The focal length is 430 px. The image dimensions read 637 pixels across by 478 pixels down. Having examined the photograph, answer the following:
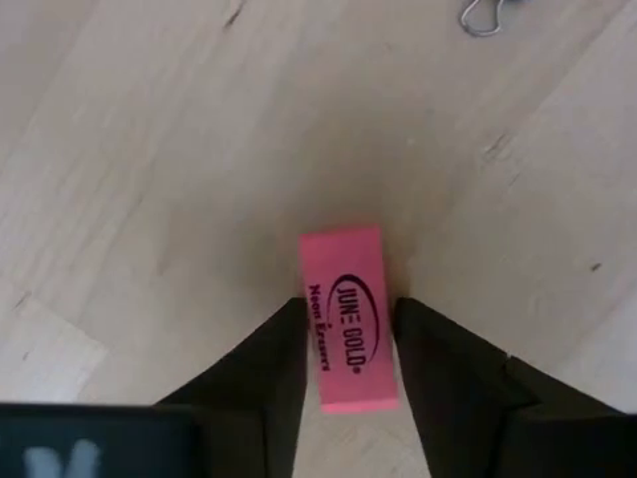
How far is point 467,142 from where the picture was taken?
0.094m

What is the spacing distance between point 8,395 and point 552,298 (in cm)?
13.8

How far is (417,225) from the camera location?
0.097 metres

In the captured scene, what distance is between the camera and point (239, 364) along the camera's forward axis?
0.226 feet

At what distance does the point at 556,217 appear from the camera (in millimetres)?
97

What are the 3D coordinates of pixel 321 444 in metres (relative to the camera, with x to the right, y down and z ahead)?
(0.001, 0.052, 0.108)

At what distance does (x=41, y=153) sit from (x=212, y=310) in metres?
0.053

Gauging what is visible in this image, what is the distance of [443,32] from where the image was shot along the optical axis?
0.294 feet

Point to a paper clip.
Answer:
(482, 17)

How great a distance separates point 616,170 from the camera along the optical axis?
0.094 m

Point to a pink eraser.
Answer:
[347,319]

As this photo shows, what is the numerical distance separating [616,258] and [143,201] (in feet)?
0.353

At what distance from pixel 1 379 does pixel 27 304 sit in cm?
2.3

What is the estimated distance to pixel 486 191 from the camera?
0.096m

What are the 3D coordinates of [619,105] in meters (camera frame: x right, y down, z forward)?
(0.063, -0.028, 0.092)

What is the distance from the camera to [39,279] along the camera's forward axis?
0.333 feet
